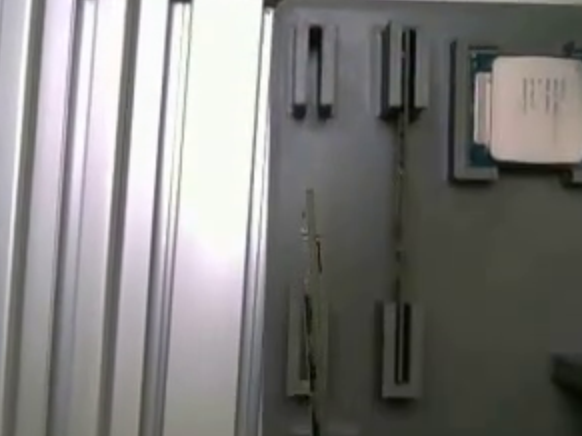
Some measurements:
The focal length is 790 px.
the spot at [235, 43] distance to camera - 332 mm
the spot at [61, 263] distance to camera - 323 mm
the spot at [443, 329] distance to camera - 320 mm
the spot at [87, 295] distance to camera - 322 mm
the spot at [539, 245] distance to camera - 324 mm
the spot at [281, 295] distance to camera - 319 mm
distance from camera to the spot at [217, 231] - 326 mm
